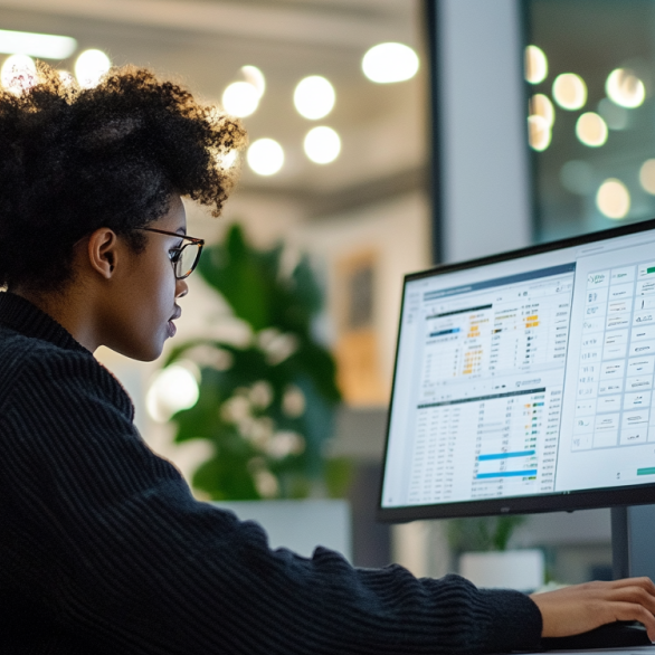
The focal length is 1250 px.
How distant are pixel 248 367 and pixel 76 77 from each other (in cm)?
217

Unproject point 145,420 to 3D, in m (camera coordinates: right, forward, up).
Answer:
(-0.61, 4.18, -0.31)

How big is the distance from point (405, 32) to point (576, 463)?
2466 millimetres

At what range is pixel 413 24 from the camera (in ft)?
11.6

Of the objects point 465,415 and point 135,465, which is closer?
point 135,465

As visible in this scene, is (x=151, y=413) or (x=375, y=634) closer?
(x=375, y=634)

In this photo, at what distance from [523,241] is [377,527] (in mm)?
975

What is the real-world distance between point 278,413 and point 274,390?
0.07 m

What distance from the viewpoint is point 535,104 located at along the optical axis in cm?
324

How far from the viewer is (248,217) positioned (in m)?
4.57

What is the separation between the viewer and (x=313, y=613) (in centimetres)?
115

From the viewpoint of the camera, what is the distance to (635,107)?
3.18m

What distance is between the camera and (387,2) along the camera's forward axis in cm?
395

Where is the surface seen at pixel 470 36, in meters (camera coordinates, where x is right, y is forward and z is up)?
(0.36, 3.20, 0.74)

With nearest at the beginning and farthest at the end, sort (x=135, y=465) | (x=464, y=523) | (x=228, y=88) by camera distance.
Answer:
1. (x=135, y=465)
2. (x=464, y=523)
3. (x=228, y=88)

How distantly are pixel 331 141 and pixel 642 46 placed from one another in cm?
175

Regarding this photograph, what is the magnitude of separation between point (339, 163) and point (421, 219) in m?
1.49

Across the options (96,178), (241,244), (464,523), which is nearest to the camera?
(96,178)

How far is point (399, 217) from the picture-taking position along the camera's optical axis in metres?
4.22

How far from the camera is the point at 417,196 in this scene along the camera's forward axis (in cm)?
360

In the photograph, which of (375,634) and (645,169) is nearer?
(375,634)

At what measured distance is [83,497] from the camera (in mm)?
1123

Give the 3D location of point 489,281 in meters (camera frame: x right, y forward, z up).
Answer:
(0.22, 1.69, 0.06)
